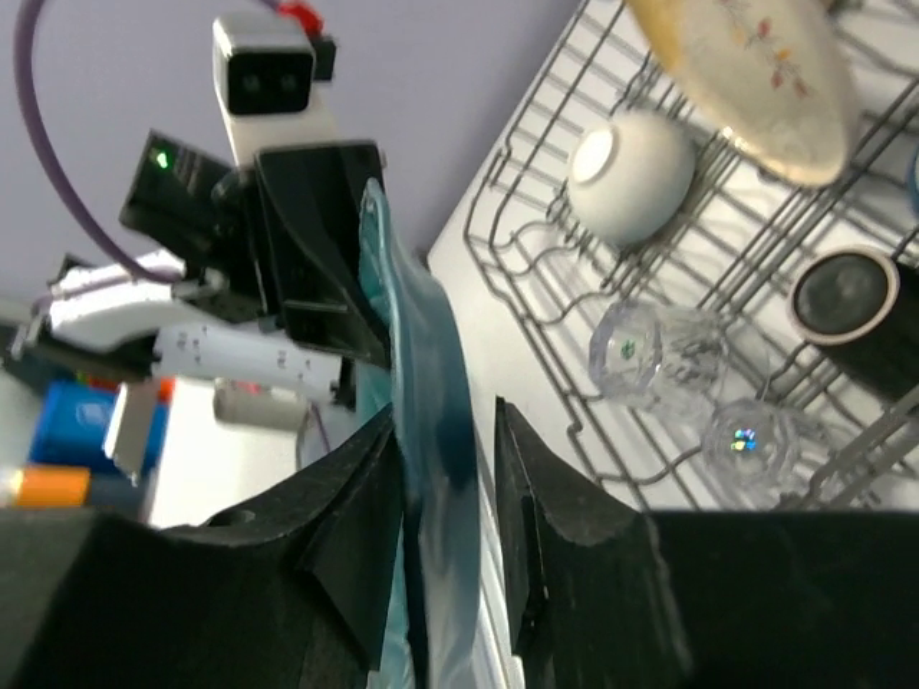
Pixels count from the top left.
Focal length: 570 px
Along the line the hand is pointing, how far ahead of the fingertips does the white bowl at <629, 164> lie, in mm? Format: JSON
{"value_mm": 324}
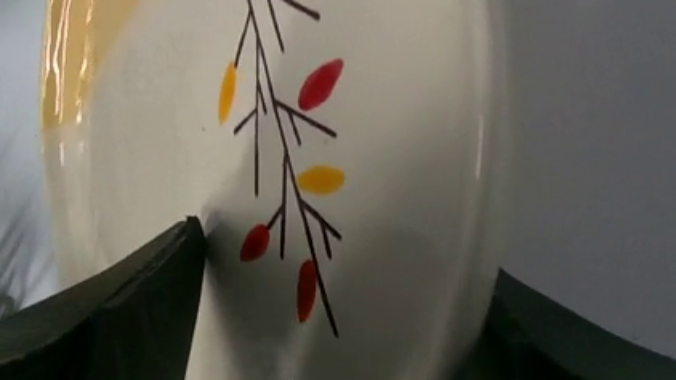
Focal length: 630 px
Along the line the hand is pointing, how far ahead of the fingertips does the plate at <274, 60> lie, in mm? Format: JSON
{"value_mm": 16}
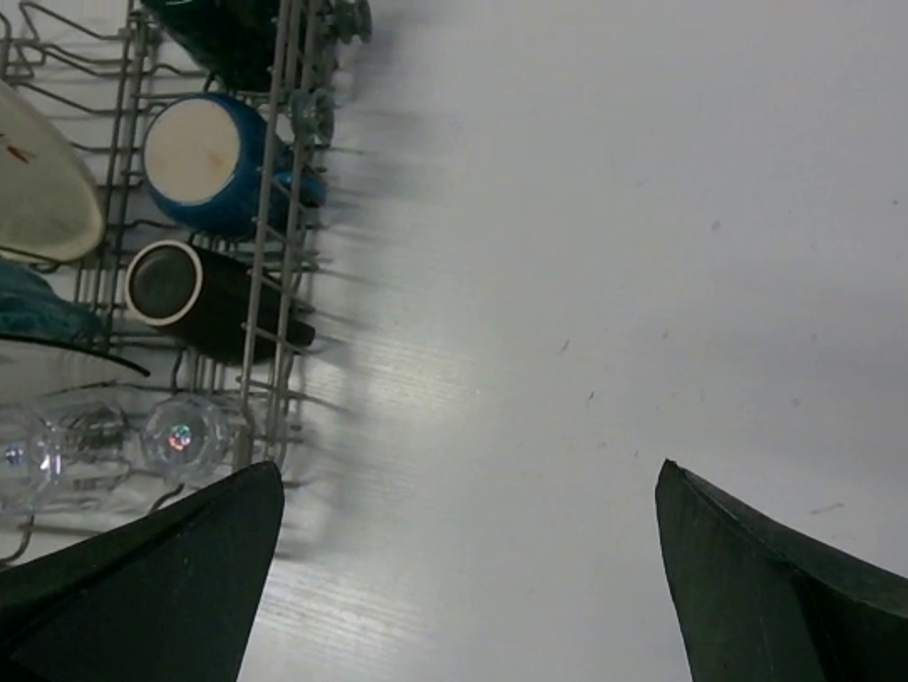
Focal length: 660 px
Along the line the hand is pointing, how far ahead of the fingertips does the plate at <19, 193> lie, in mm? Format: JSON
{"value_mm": 275}
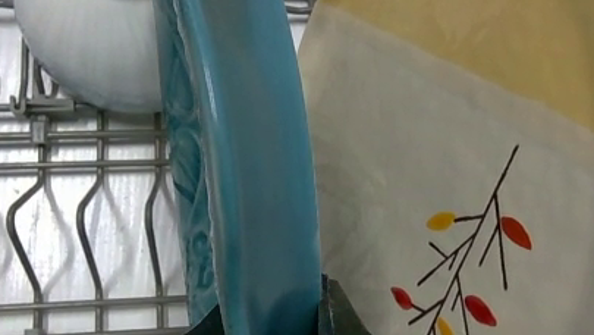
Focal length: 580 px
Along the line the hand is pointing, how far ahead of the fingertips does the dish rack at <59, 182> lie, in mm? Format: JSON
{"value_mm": 120}
